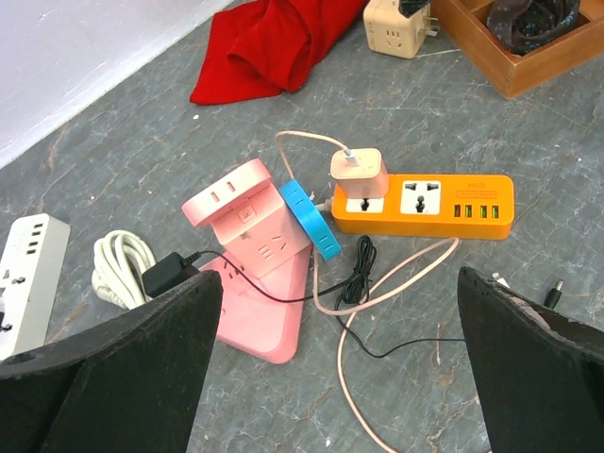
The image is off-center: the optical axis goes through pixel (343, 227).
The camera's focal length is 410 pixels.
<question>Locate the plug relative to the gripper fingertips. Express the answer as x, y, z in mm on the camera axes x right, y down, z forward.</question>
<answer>(15, -63, 186)</answer>
